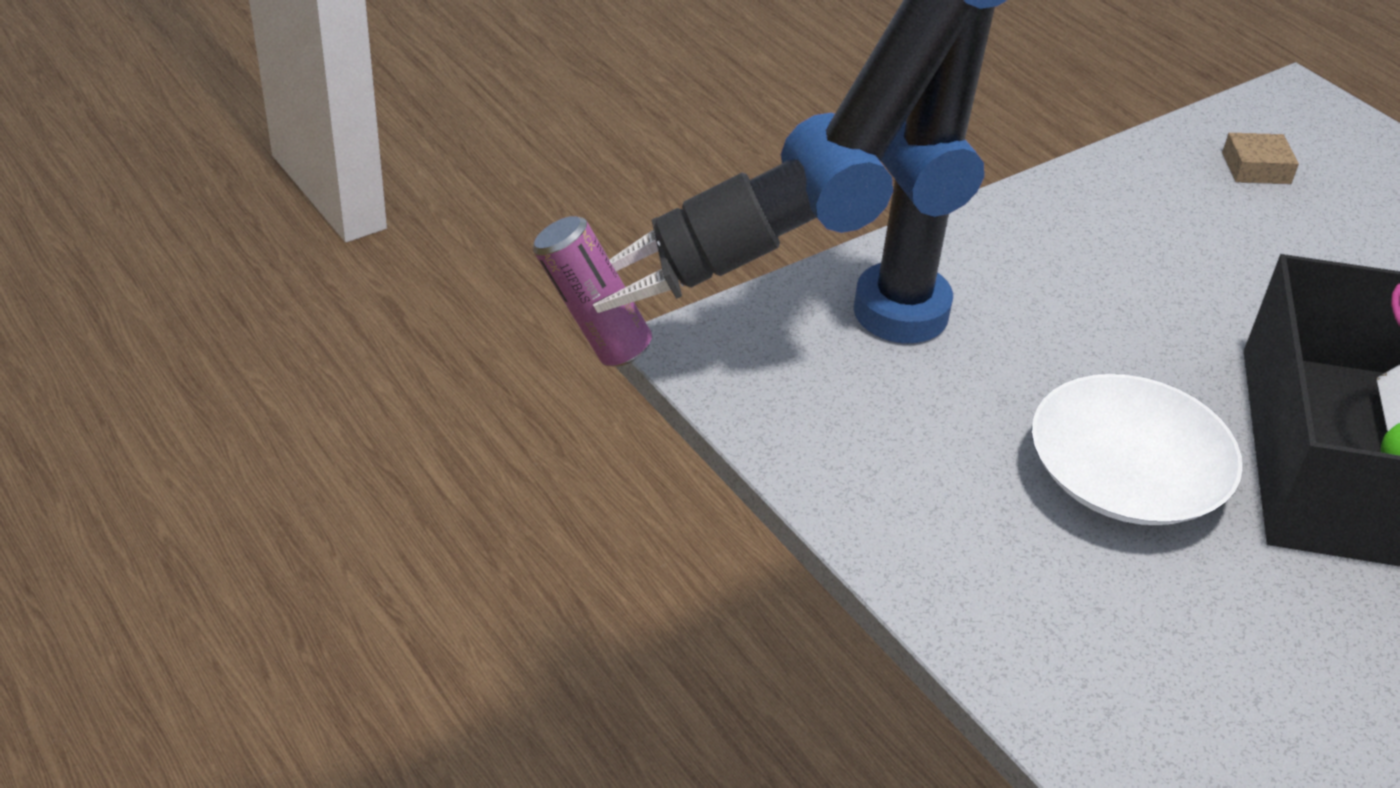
- How far off is the surface at [840, 111] from the box at [1260, 158], in m? A rough figure will do.
= 0.6
- Depth of the can at [589, 285] from the viewer, in m? A rough figure will do.
= 1.4
- The surface at [976, 314] and the surface at [483, 754]: which one is nearer to the camera?
= surface at [976, 314]
- Which is at less depth: the box at [1260, 158] or the surface at [874, 27]?
= box at [1260, 158]
- Camera-wise, the surface at [1349, 316] or the surface at [426, 30], which is closer?
= surface at [1349, 316]
- I'm trying to figure out if the surface at [878, 221] or the bowl at [1136, 449] is closer to the camera. Which?
= bowl at [1136, 449]
